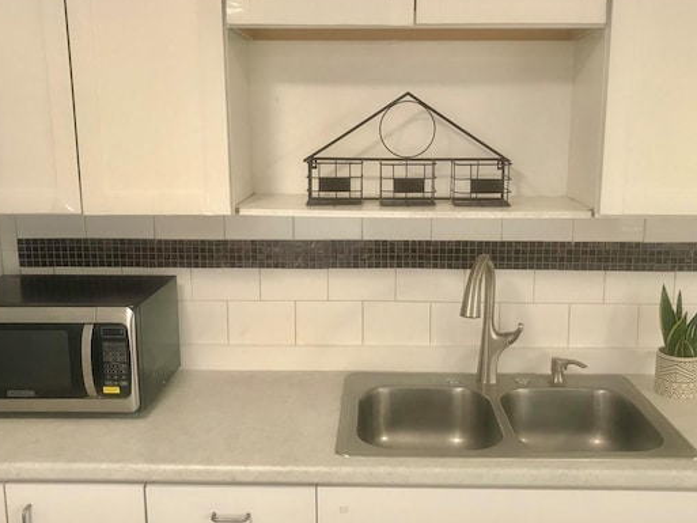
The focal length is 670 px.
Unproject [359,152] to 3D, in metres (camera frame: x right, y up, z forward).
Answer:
(0.03, 0.31, 1.92)

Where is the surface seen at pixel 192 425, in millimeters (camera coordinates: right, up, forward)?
(-382, -403, 1648)

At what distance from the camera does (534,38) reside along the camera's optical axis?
182 cm

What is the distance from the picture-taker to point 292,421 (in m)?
1.67

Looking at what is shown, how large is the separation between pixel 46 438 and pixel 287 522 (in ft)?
1.99

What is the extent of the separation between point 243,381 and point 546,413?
0.87 metres

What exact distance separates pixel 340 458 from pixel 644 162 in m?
0.99

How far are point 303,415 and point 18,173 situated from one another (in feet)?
2.97

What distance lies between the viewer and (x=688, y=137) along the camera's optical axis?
1541mm

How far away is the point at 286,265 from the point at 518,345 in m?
0.73

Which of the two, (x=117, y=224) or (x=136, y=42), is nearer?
(x=136, y=42)

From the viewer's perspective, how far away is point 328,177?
1.87 m

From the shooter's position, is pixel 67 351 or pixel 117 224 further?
pixel 117 224

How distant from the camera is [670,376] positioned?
1.76 meters

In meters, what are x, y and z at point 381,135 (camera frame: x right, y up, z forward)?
(0.09, 0.36, 1.91)

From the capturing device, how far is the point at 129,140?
1.60m

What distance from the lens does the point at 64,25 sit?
1.55 metres

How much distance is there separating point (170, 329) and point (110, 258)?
293 millimetres

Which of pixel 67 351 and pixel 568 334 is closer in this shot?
pixel 67 351

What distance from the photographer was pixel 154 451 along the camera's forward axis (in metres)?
1.53

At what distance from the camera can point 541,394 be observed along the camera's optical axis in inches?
73.3
